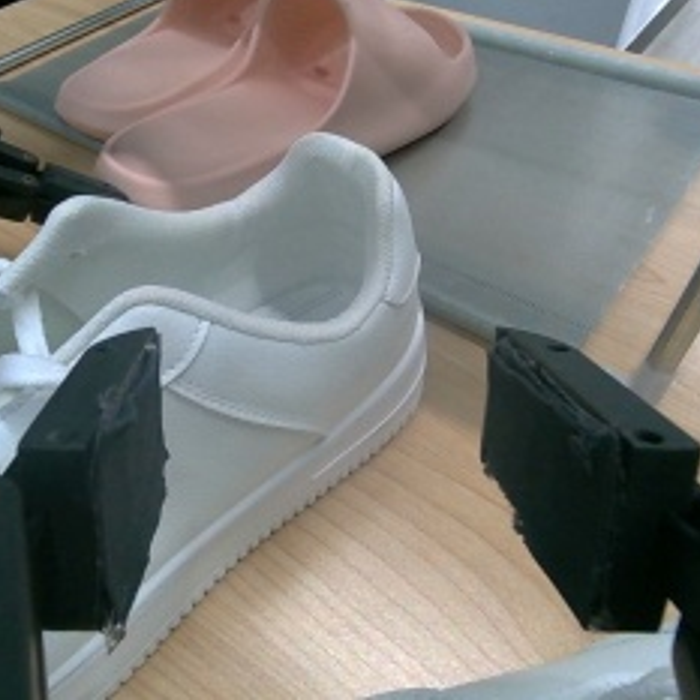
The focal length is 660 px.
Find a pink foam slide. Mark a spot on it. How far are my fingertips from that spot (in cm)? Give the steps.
Where the fingertips would meet: pixel (320, 376), depth ≈ 11.2 cm
Pink foam slide: pixel (356, 70), depth ≈ 34.1 cm
Forward = object depth - fingertip depth = 34.1 - 11.2 = 22.9 cm
Right of the fingertips ≈ 3.7 cm
Down from the fingertips ≈ -14.7 cm
Distance = √(forward² + right² + down²) = √(22.9² + 3.7² + (-14.7)²) = 27.5 cm
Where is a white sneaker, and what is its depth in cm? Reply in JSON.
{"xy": [268, 280], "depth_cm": 25.7}
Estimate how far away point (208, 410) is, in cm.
17.0
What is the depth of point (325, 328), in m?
0.186
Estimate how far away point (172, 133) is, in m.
0.351
